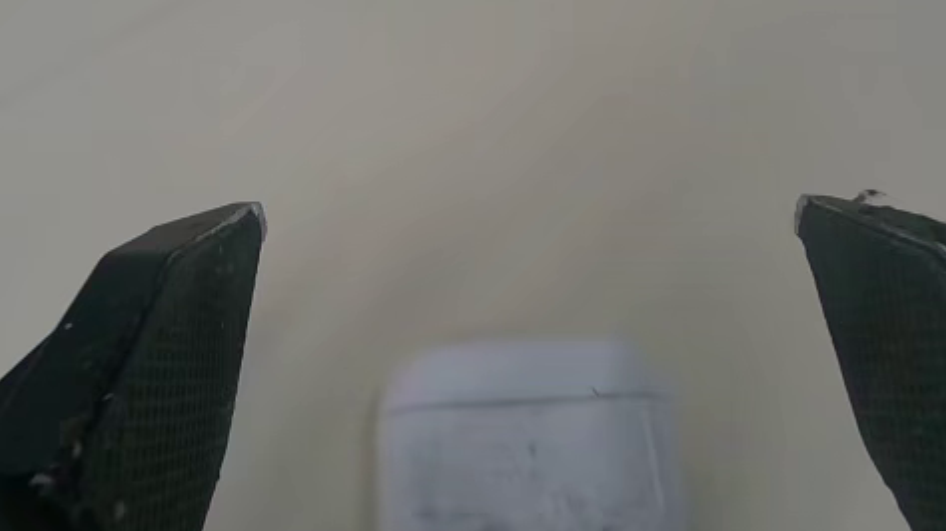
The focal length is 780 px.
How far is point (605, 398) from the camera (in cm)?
14.1
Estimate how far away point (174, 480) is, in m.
0.069
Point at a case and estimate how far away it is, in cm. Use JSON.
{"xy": [525, 496], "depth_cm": 13.4}
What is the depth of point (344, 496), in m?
0.128
